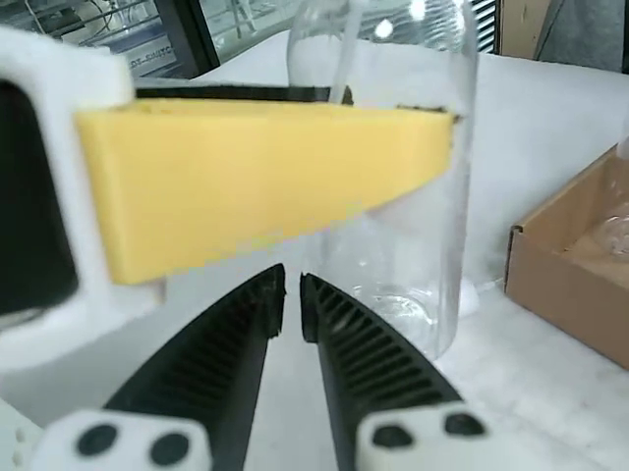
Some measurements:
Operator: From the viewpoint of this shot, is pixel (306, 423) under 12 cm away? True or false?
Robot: false
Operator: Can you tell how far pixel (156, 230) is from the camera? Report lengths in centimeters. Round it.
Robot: 7 cm
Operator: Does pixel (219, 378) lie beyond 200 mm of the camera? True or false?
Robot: false
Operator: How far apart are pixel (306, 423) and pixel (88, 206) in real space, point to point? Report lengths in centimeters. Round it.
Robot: 20 cm
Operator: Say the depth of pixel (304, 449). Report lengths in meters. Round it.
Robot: 0.22 m
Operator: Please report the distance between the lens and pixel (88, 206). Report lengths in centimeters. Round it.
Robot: 7 cm
